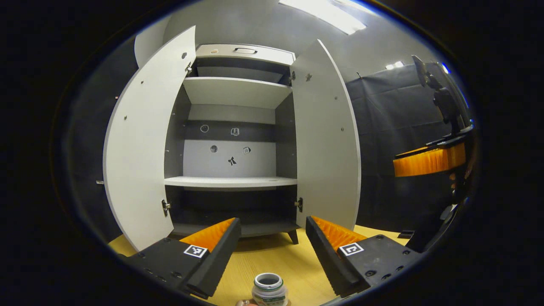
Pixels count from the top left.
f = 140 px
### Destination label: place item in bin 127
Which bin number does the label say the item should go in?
Bin 127

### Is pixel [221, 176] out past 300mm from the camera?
yes

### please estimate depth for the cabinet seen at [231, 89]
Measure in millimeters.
534

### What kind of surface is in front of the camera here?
It is a light, yellowish wood-look surface.

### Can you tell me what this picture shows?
A wide-angle view past two black-and-orange gripper fingers shows a cabinet with both doors swung open, its shelves mostly bare, and a small round-topped object near the bottom edge.

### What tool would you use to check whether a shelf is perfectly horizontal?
A spirit level

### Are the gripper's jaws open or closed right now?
The gripper is open, with a wide gap between its two fingers.

